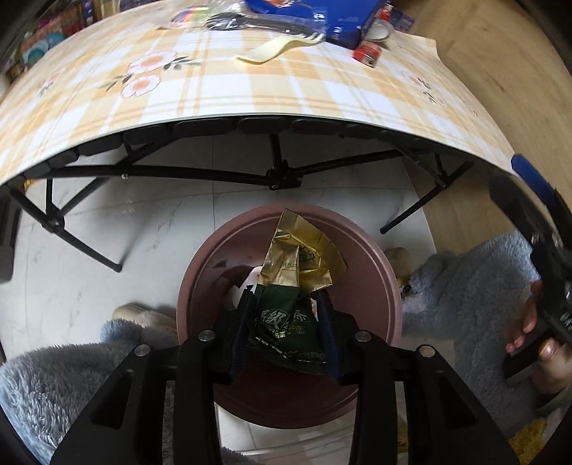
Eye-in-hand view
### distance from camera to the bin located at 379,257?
around 10.2 in

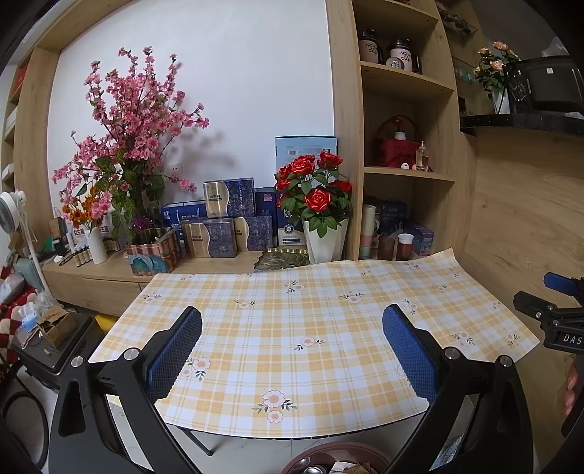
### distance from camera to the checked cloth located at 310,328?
around 20.1 in

